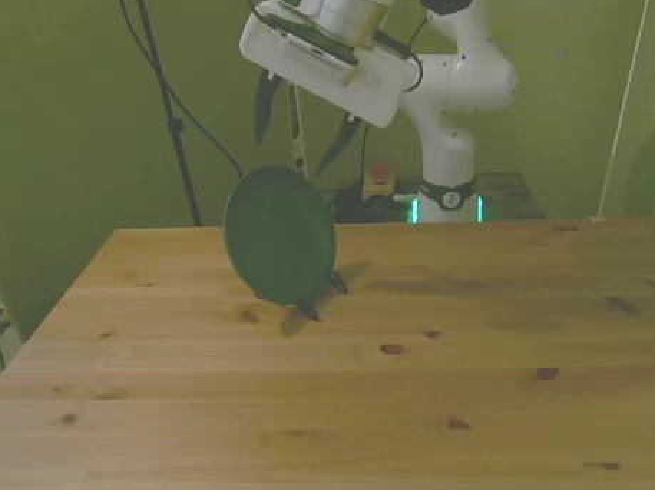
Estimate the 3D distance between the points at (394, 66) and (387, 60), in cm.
1.0
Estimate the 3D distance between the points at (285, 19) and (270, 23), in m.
0.02
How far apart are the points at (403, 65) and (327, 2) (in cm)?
10.8
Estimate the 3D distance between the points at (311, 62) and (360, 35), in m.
0.07
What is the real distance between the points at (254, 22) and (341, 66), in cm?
10.8
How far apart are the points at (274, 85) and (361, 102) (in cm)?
11.0
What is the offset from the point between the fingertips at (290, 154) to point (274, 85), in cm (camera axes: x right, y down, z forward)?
-1.2, -7.2, -5.4
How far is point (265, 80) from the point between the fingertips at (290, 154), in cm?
9.7
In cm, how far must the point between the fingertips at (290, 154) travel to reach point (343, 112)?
9.7
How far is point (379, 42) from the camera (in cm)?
62.7
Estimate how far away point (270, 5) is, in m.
0.61
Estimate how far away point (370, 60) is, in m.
0.62
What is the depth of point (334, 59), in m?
0.64
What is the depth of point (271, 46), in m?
0.64
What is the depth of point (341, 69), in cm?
63.6
